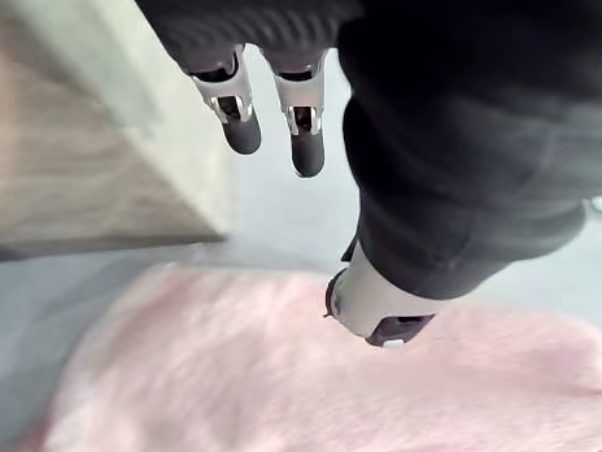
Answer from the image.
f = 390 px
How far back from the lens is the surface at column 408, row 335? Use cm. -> Roughly 10.7 cm.
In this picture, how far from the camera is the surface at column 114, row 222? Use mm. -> Around 277 mm.
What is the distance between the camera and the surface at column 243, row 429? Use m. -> 0.219 m or so.
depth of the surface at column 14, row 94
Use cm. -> I'd estimate 16.4 cm.
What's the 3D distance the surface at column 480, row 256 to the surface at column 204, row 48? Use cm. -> roughly 8.5 cm
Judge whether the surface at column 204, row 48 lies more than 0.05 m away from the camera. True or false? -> true
